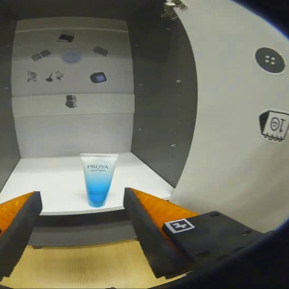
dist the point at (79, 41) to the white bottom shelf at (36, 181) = 497 mm
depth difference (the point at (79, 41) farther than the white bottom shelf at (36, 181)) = 83 mm
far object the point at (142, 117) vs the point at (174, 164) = the point at (142, 117)
